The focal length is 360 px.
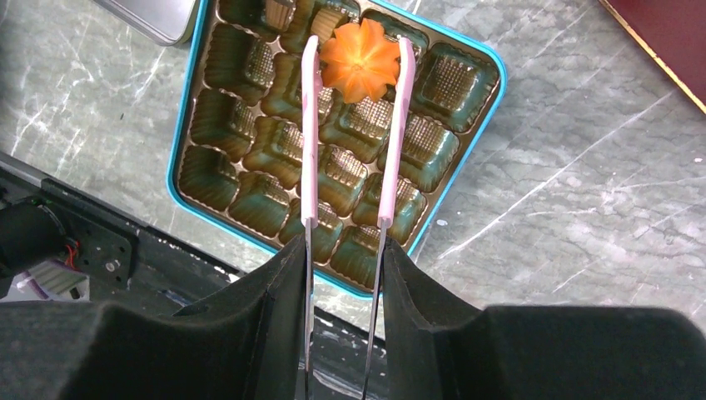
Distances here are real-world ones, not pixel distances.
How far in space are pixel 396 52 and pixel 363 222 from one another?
0.394 ft

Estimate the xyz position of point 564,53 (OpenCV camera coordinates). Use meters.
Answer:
(0.133, -0.093, 0.231)

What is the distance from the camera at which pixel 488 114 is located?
0.199 m

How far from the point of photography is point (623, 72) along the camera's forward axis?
0.228 meters

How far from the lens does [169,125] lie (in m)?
0.314

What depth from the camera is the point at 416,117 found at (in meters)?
0.260

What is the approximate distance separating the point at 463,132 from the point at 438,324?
17.3 centimetres

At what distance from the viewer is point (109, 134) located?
0.332 m

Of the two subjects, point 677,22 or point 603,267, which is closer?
point 677,22

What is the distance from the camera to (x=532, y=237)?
278 mm

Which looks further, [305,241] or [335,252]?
[335,252]

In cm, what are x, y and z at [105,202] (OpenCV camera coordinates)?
(-25.8, 0.5, 36.3)

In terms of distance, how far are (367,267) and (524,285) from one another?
12.9 centimetres

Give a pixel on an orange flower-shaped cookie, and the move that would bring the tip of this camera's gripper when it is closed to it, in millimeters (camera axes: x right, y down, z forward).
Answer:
(361,60), offset (7, -86, 28)

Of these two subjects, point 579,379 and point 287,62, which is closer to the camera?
point 579,379

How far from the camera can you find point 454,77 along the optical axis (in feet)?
0.806

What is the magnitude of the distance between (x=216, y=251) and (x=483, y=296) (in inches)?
9.85

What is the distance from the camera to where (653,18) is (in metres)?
0.212
